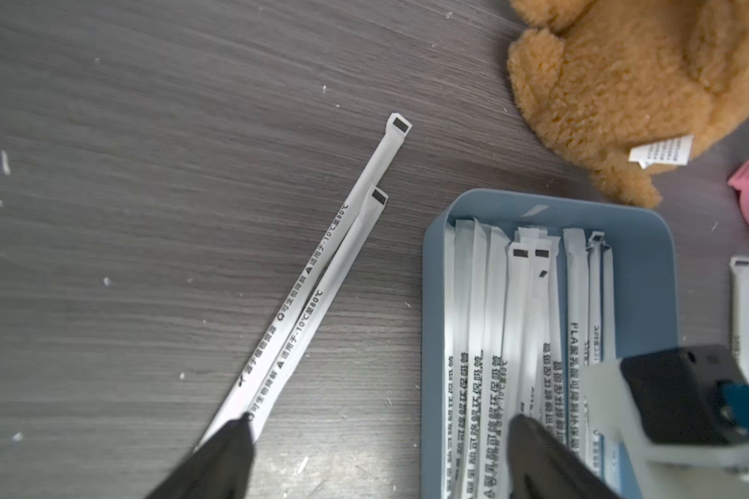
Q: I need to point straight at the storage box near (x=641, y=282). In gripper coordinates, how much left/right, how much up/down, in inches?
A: right: 7.9 and down: 1.2
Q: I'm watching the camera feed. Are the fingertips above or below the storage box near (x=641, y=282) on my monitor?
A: below
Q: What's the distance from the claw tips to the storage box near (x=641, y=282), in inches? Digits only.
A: 9.7
